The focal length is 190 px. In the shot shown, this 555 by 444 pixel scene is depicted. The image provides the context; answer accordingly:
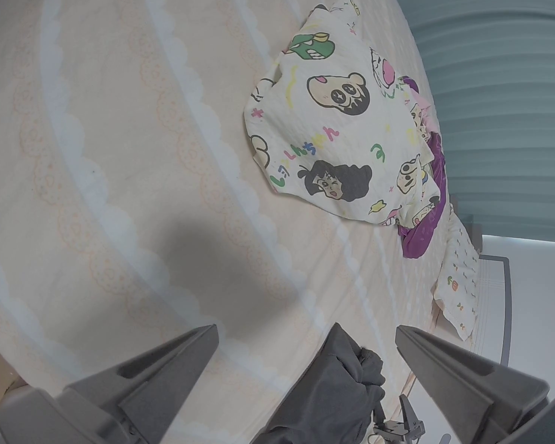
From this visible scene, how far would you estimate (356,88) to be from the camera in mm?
122

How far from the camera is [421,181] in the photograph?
0.673 ft

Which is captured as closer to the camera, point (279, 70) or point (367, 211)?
point (279, 70)

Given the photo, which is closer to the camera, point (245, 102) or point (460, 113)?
point (245, 102)

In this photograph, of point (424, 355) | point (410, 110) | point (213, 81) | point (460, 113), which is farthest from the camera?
point (460, 113)

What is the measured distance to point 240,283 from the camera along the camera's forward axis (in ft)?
0.446

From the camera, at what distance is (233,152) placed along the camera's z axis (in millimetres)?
131

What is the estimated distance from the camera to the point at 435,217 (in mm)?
341

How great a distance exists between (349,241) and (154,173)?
0.649ft

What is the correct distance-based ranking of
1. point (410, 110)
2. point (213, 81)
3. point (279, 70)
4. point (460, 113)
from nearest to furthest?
point (213, 81), point (279, 70), point (410, 110), point (460, 113)

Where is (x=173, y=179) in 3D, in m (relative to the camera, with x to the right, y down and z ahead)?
(-0.062, -0.026, 0.109)

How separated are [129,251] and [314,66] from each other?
0.574ft

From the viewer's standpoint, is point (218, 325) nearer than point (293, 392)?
Yes

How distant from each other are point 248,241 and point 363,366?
260 millimetres

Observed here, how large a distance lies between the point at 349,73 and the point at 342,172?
8.1 cm

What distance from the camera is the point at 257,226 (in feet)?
0.473

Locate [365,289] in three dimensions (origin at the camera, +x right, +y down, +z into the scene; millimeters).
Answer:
(123, 95, 247)

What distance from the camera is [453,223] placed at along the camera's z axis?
84.1 centimetres

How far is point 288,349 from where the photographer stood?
164mm

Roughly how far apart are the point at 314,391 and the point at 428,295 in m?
0.703

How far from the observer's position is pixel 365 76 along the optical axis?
0.407ft

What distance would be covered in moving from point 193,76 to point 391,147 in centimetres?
16.4

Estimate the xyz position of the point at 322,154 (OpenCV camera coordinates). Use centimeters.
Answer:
(3.2, -5.0, 13.7)
